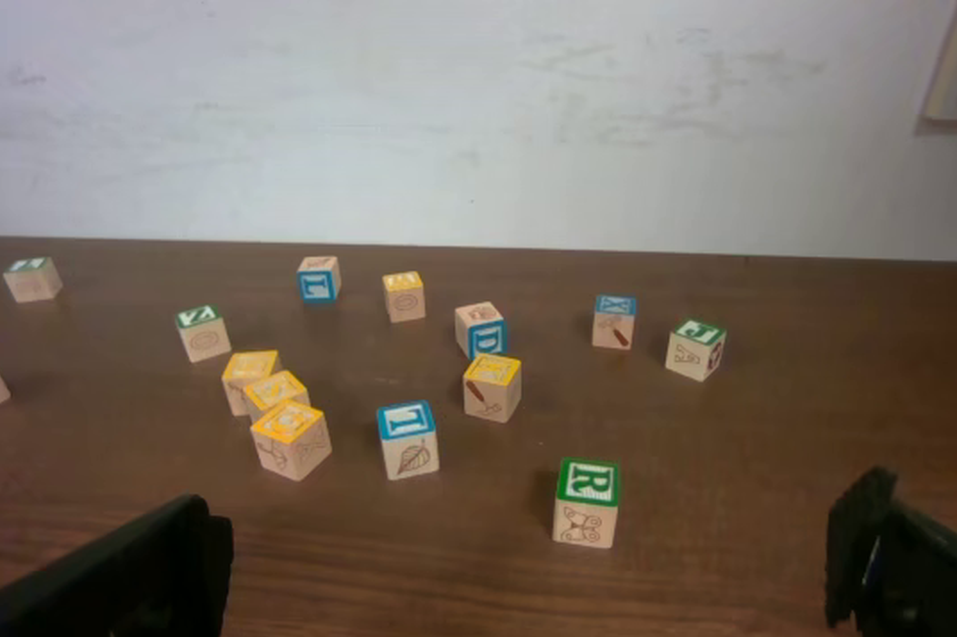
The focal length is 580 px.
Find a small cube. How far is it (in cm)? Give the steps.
Position in the image: (695, 347)
Edges: (687, 375), (703, 324)
Apparent size = sqrt((703 - 687)^2 + (375 - 324)^2) = 53 px
Actual size: about 3.8 cm
Depth = focal length * actual size / apparent size = 580 * 3.8 / 53 = 41.6 cm
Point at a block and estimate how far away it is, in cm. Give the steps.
Position in the image: (588, 491)
Edges: (581, 545), (592, 460)
Apparent size = sqrt((592 - 581)^2 + (545 - 460)^2) = 86 px
Actual size: about 4.2 cm
Depth = focal length * actual size / apparent size = 580 * 4.2 / 86 = 28.3 cm
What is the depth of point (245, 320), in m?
0.497
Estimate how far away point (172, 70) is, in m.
0.565
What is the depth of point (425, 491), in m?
0.326
